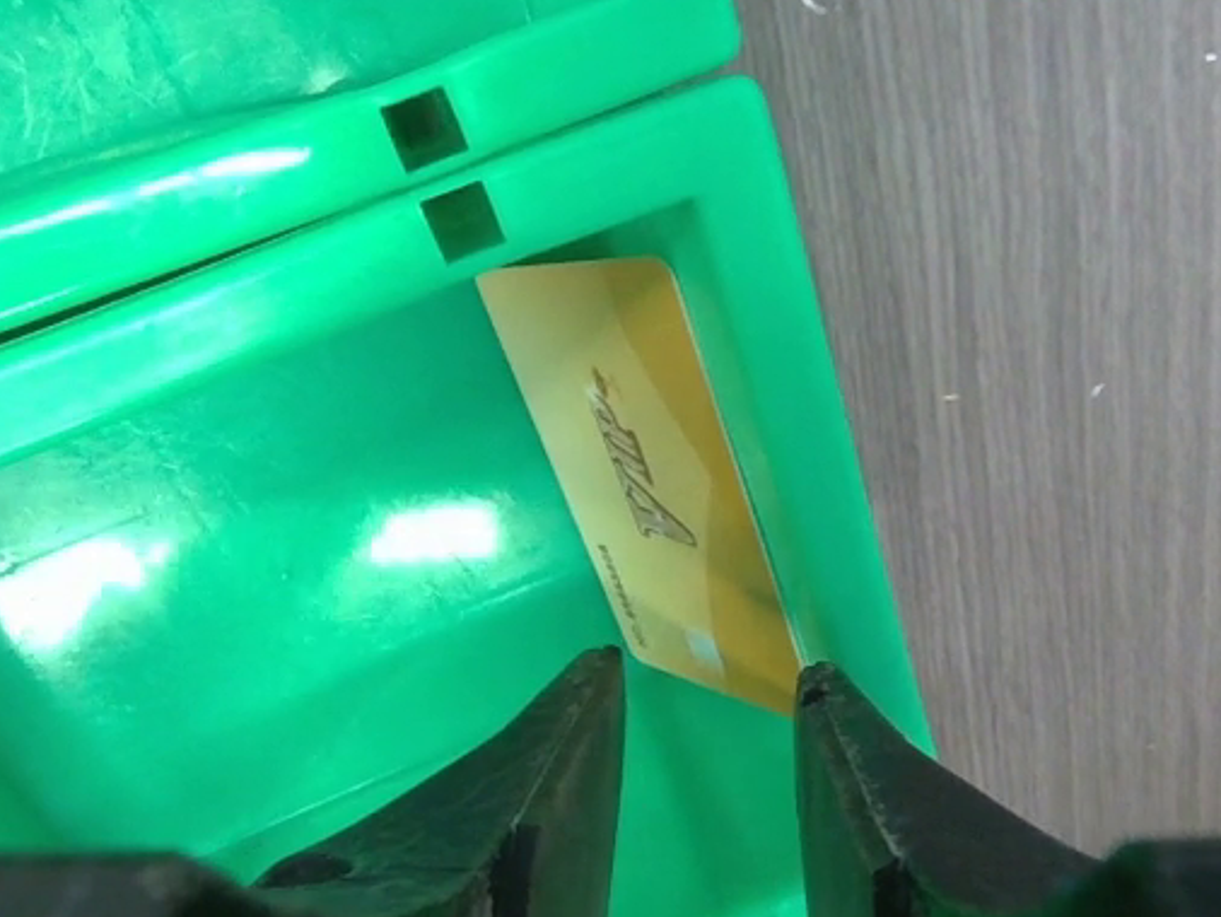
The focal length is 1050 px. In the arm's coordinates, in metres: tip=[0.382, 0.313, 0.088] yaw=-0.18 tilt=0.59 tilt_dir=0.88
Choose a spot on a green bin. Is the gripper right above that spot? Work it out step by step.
Green bin: pixel (80, 269)
Where the gripper would land: (642, 589)
Offset right in the picture ≈ -0.066 m
Offset up in the picture ≈ 0.060 m
Picture right, in the arm's axes = (cos(yaw), sin(yaw)) = (cos(-0.18), sin(-0.18)) = (0.984, -0.179)
Picture up, in the arm's axes = (-sin(yaw), cos(yaw)) = (0.179, 0.984)
Move = offset right × picture right + offset up × picture up = -0.066 × (0.984, -0.179) + 0.060 × (0.179, 0.984) = (-0.054, 0.071) m
Target = tip + move = (0.382, 0.313) + (-0.054, 0.071) = (0.328, 0.384) m
Distance to move = √((-0.054)² + 0.071²) = 0.089 m
Lined up (within 0.02 m)? 0.089 ≥ 0.02, so no
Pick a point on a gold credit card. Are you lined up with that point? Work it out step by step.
Gold credit card: pixel (643, 462)
Where the gripper would land: (642, 589)
Offset right in the picture ≈ -0.002 m
Offset up in the picture ≈ 0.026 m
Picture right, in the arm's axes = (cos(yaw), sin(yaw)) = (cos(-0.18), sin(-0.18)) = (0.984, -0.179)
Picture up, in the arm's axes = (-sin(yaw), cos(yaw)) = (0.179, 0.984)
Move = offset right × picture right + offset up × picture up = -0.002 × (0.984, -0.179) + 0.026 × (0.179, 0.984) = (0.003, 0.026) m
Target = tip + move = (0.382, 0.313) + (0.003, 0.026) = (0.385, 0.339) m
Distance to move = √(0.003² + 0.026²) = 0.026 m
Lined up (within 0.02 m)? 0.026 ≥ 0.02, so no
